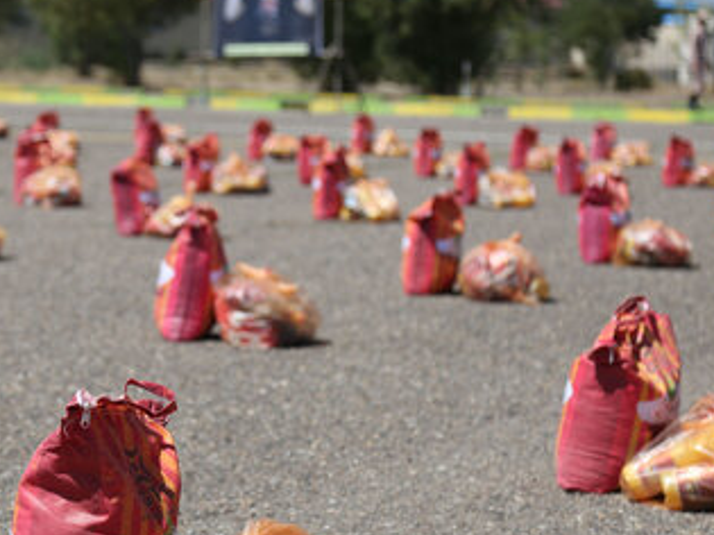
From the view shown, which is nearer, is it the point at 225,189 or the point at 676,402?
the point at 676,402

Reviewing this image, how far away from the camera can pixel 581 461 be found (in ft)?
21.7

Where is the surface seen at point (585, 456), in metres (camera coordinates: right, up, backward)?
(0.94, -0.78, -6.60)

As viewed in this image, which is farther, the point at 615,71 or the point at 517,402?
the point at 615,71

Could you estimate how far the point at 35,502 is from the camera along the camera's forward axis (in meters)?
4.30

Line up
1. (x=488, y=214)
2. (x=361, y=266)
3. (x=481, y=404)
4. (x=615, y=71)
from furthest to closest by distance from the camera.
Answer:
1. (x=615, y=71)
2. (x=488, y=214)
3. (x=361, y=266)
4. (x=481, y=404)

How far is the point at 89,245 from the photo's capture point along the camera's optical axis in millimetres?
13770

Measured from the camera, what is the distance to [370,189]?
16.0 m

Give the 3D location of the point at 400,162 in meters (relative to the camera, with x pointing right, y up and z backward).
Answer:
(0.62, 1.53, -22.97)

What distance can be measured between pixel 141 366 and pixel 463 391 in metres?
1.83

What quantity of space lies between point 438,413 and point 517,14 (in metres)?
38.2

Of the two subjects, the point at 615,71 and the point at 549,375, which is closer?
the point at 549,375

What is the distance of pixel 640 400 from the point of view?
21.6 feet

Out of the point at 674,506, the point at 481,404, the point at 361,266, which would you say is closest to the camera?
the point at 674,506

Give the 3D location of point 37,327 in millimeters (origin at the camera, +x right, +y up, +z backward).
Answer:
(-2048, -386, -10014)

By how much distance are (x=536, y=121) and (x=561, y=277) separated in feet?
67.4

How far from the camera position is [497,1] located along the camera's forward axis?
43.9m

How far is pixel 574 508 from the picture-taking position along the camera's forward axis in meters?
6.40

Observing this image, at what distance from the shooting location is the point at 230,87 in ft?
167

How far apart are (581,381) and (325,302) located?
4.78m

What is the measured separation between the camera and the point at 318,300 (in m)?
11.4

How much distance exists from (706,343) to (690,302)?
1.45 metres

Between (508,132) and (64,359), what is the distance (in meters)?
20.9
